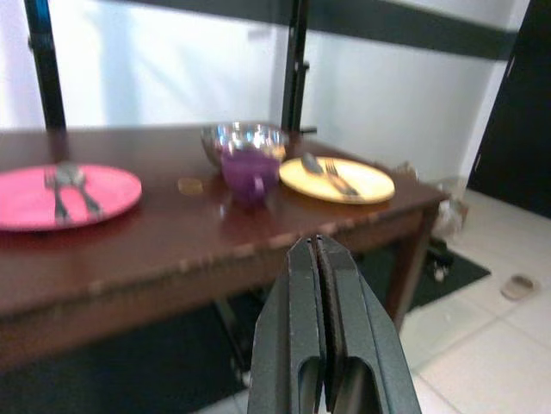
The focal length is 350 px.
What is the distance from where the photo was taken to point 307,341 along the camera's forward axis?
66 millimetres

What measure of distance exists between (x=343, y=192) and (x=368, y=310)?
517 millimetres

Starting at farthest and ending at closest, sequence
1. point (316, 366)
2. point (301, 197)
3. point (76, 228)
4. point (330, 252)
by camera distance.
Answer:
point (301, 197)
point (76, 228)
point (330, 252)
point (316, 366)

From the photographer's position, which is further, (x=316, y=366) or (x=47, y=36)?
(x=47, y=36)

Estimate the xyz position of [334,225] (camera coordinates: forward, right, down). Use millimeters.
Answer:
(483, 82, 29)

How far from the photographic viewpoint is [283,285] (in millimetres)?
81

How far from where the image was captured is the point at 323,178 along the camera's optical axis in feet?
2.10

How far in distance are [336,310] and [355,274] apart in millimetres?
13

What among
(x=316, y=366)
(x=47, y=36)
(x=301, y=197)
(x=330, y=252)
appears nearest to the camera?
(x=316, y=366)

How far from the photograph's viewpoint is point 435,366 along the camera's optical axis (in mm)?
1076

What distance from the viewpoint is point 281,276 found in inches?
3.33

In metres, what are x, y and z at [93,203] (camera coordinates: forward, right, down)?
(0.444, -0.236, -0.001)

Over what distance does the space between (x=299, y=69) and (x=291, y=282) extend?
1.29 m

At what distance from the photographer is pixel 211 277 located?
39.6cm

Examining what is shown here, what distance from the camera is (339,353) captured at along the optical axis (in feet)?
0.22

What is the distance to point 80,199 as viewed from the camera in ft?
1.50

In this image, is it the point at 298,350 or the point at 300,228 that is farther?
the point at 300,228

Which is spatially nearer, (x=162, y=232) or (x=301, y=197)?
(x=162, y=232)

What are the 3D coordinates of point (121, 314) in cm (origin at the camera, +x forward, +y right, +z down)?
(35.2, -15.8, 11.2)

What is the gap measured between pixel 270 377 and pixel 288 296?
0.02m

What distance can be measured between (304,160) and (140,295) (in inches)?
16.24

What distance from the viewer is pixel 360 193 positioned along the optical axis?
23.25 inches

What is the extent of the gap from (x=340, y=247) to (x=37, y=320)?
12.97 inches
